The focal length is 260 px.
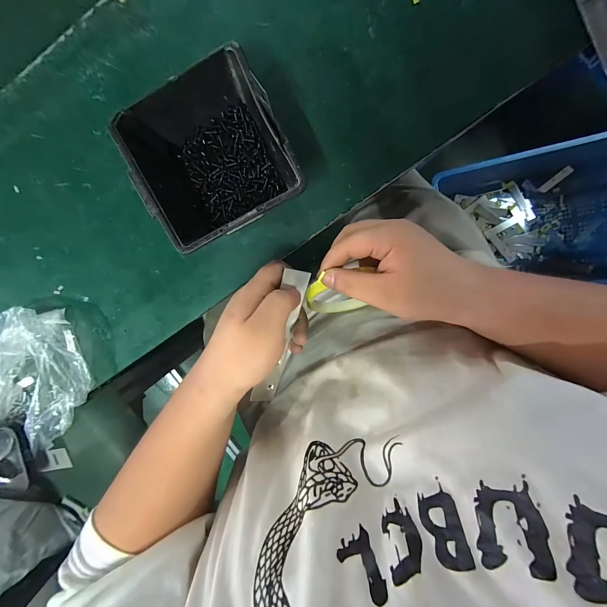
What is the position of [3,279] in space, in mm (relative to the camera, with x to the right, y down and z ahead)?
(-330, -27, 290)

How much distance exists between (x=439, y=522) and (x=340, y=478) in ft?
0.217

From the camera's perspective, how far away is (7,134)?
0.847 ft

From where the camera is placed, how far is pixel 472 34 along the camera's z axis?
9.78 inches

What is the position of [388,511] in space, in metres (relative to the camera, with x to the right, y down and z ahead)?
(0.052, 0.128, 0.162)

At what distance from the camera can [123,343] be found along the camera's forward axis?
0.296m

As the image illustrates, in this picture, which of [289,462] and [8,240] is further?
[8,240]

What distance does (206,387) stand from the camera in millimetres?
214

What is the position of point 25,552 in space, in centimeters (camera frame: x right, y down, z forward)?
(-28.9, 25.9, 27.5)

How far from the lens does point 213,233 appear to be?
208mm

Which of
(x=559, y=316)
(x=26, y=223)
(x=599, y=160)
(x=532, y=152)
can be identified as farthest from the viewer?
(x=599, y=160)

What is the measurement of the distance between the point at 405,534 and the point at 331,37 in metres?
0.392

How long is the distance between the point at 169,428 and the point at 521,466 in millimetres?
245

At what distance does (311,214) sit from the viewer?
26.7 cm

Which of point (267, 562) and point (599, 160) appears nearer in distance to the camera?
point (267, 562)

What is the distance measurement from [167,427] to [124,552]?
0.334ft

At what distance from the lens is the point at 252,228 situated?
10.63 inches

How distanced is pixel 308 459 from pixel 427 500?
0.277 feet

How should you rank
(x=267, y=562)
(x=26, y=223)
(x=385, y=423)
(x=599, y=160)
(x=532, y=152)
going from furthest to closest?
(x=599, y=160) > (x=532, y=152) > (x=26, y=223) > (x=385, y=423) > (x=267, y=562)

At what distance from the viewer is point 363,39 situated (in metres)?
0.246

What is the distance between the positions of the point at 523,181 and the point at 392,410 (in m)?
1.091

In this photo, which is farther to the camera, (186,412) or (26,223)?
(26,223)

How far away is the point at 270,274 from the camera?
22.9cm
